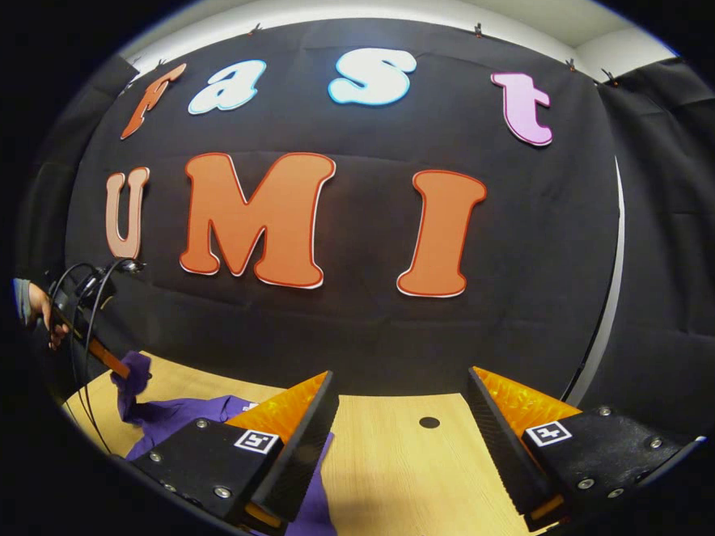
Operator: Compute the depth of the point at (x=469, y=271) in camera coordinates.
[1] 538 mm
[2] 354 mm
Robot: [1] 538 mm
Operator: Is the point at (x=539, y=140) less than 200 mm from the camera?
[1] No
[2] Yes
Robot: [1] No
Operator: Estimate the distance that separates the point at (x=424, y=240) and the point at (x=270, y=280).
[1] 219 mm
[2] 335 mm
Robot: [2] 335 mm
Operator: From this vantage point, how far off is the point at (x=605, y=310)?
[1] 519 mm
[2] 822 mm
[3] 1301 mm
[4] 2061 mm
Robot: [1] 519 mm
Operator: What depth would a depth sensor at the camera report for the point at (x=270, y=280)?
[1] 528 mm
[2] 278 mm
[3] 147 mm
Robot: [1] 528 mm
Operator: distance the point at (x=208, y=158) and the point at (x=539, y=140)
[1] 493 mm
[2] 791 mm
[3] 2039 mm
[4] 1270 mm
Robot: [2] 791 mm
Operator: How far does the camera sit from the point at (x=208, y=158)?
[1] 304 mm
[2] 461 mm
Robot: [2] 461 mm
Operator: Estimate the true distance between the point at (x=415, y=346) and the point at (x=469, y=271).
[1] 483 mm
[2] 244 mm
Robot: [2] 244 mm
